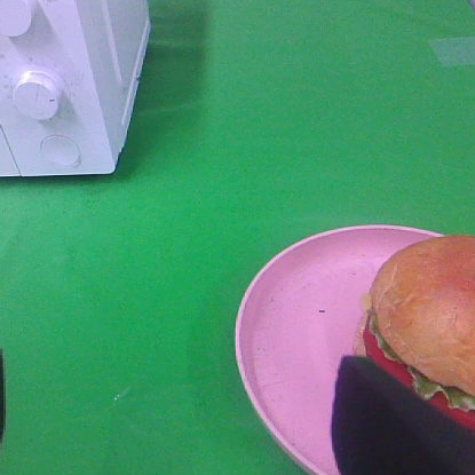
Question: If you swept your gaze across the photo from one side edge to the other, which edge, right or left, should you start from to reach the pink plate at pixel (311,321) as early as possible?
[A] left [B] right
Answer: B

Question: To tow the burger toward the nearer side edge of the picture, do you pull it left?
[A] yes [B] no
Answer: B

